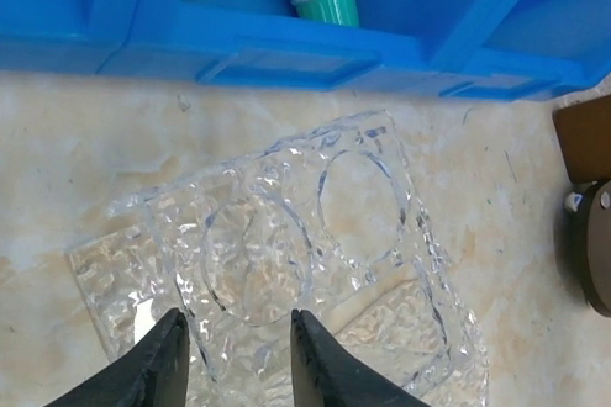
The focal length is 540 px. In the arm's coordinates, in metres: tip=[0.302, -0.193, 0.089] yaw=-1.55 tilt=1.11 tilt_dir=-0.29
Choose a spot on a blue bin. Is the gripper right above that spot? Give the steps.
Blue bin: pixel (570, 26)
Going straight down, the gripper lands at: (139, 327)
Error right in the picture ≈ 0.245 m
Error up in the picture ≈ 0.182 m
Picture right, in the arm's axes = (cos(yaw), sin(yaw)) = (cos(-1.55), sin(-1.55)) = (0.021, -1.000)
Picture up, in the arm's axes = (-sin(yaw), cos(yaw)) = (1.000, 0.021)
Move = error right · picture right + error up · picture up = 0.245 · (0.021, -1.000) + 0.182 · (1.000, 0.021) = (0.187, -0.241) m
Target = tip + move = (0.302, -0.193) + (0.187, -0.241) = (0.489, -0.434) m
Distance to move = √(0.187² + (-0.241)²) = 0.305 m
Lined up (within 0.02 m)? 0.305 ≥ 0.02, so no
